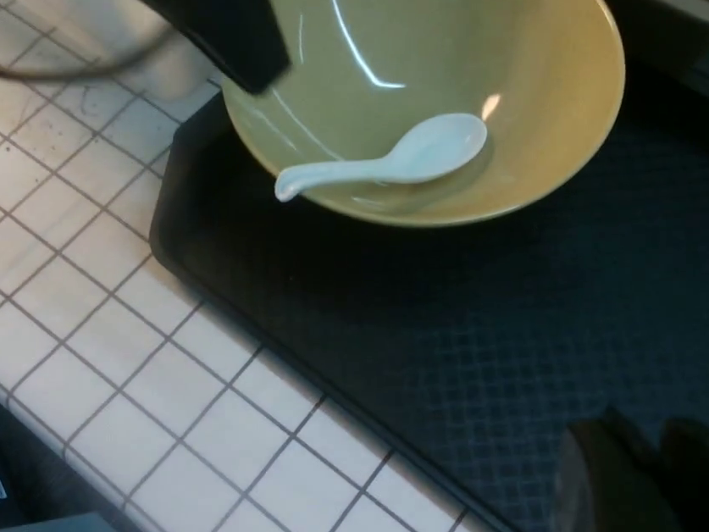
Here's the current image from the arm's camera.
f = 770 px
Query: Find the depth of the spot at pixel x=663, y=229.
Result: About 47.5cm.
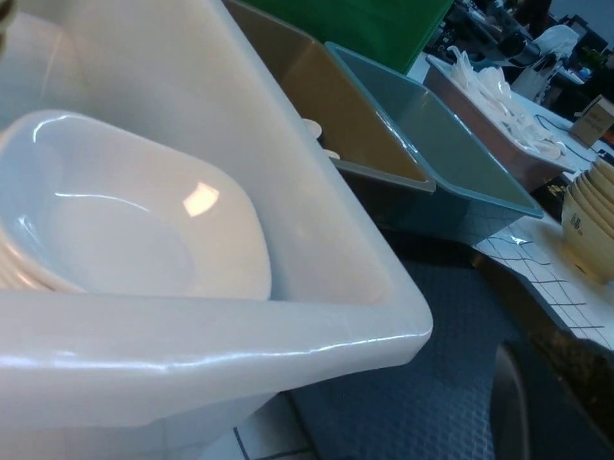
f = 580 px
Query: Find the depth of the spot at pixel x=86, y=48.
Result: About 50.6cm.
